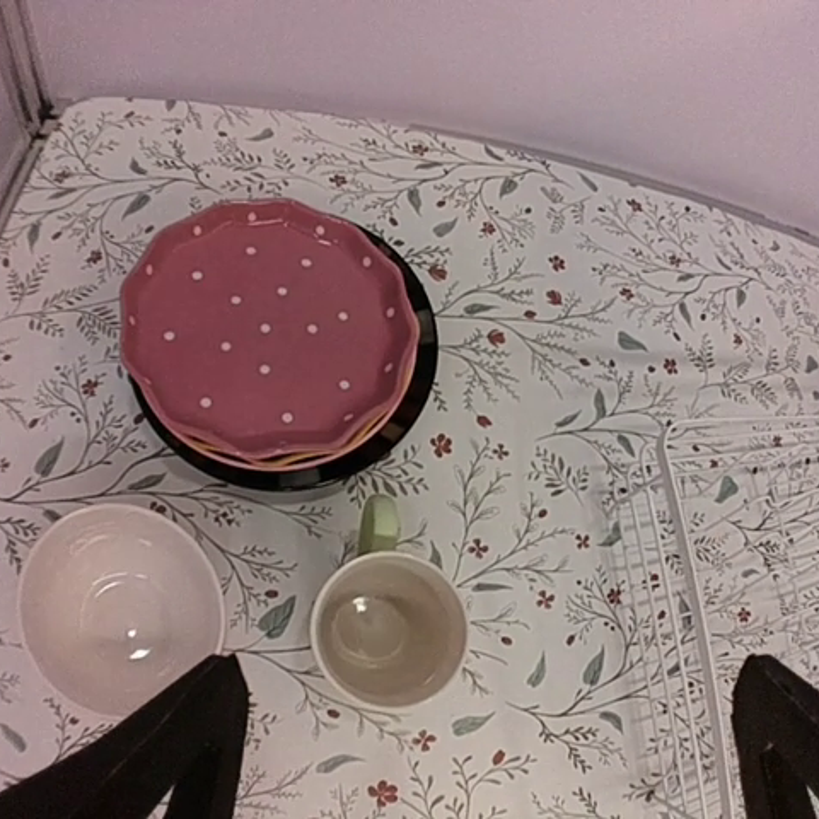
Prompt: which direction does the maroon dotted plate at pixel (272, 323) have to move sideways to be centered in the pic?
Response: Right.

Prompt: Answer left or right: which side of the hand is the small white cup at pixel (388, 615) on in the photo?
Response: Left.

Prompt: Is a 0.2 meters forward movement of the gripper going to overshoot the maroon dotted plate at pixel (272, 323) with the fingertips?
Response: No.

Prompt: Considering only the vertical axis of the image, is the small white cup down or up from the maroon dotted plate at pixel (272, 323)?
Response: Down.

